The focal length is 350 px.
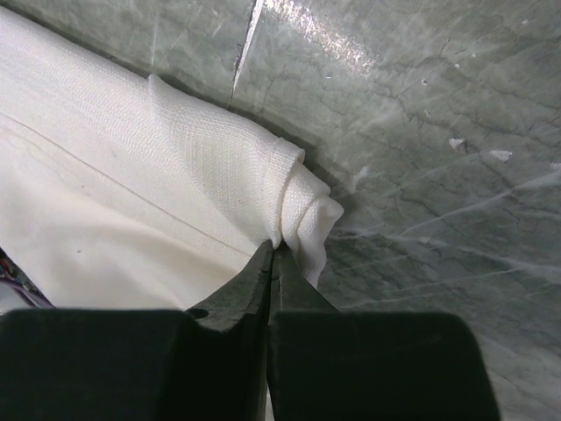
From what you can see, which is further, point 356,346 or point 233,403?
point 233,403

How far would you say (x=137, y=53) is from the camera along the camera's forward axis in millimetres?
133

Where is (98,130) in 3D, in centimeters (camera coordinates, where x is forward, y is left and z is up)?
(15.4, 8.5, 3.5)

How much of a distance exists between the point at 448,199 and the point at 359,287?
0.06m

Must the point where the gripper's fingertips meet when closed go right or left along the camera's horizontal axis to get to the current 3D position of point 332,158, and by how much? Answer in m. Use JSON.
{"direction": "right", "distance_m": 0.021}

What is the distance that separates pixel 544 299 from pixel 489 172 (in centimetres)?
4.8

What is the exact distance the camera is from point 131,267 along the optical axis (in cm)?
20.3

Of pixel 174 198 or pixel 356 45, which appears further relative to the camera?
pixel 174 198

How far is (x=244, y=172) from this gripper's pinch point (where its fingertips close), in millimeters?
42

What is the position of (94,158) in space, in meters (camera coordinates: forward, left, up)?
(0.171, 0.096, 0.025)

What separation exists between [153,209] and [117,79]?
0.204ft

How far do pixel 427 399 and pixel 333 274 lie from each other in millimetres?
122

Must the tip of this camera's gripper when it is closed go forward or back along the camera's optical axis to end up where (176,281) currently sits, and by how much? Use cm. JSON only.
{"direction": "forward", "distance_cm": 3.8}

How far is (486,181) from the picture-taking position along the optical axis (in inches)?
3.77

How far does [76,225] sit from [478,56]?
227 millimetres

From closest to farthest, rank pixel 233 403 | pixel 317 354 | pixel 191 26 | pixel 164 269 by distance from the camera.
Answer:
pixel 317 354 → pixel 233 403 → pixel 191 26 → pixel 164 269

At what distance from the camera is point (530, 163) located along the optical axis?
0.287 feet

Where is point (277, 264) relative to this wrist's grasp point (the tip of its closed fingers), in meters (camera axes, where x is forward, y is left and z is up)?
(-0.033, -0.002, 0.000)

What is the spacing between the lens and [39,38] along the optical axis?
14.5 cm

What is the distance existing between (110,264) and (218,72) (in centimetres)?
15.1

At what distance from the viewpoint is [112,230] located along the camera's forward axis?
0.648ft

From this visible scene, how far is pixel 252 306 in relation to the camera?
8.0 cm

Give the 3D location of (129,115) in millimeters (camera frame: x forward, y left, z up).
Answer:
(137, 63, 37)

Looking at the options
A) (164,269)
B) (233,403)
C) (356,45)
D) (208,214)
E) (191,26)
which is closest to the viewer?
(233,403)

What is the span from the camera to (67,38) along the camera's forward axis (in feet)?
0.49

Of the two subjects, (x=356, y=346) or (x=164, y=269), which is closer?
(x=356, y=346)

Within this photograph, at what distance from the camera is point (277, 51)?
0.10 metres
